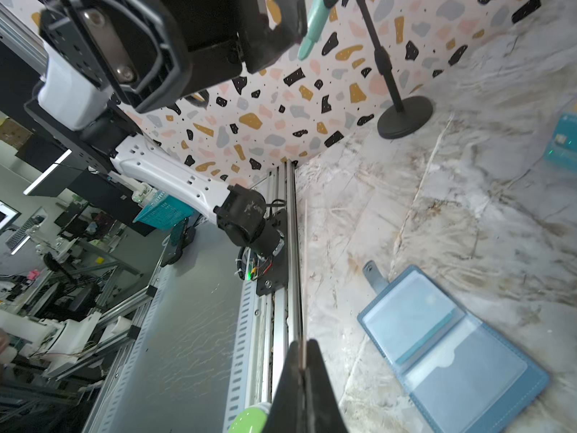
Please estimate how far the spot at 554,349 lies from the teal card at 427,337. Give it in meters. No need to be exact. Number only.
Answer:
0.10
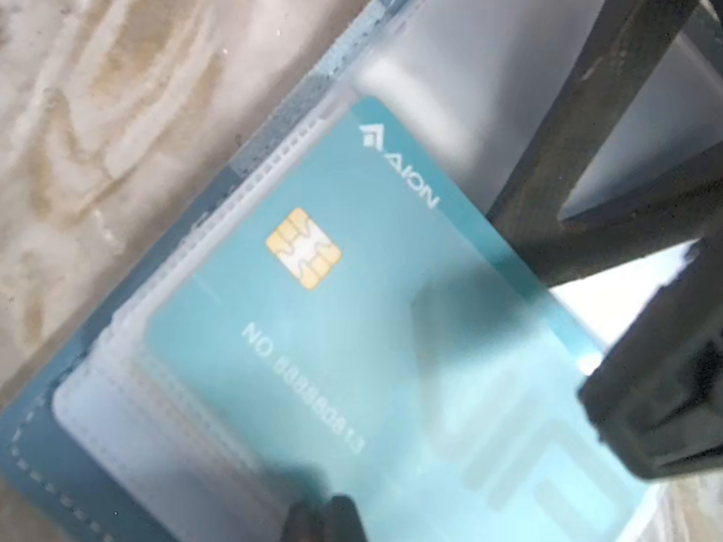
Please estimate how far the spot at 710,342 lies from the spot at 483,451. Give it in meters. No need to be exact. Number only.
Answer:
0.05
